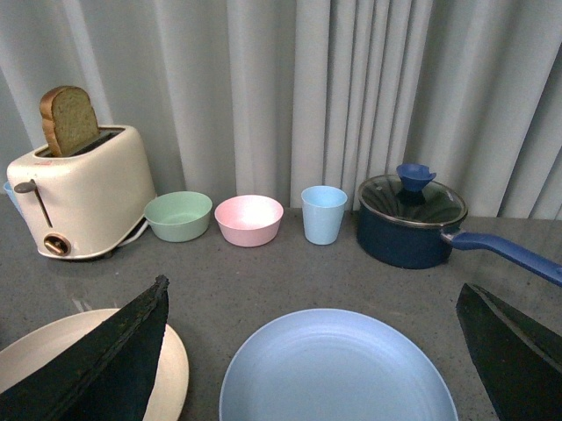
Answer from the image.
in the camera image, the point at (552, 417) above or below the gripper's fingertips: Below.
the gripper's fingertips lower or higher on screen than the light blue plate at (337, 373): Higher.
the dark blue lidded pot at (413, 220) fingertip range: 443 mm.
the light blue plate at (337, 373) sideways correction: Right: 53 mm.
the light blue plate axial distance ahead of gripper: 167 mm.
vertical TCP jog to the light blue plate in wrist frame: Down: 271 mm.
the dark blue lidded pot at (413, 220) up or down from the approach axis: Down.
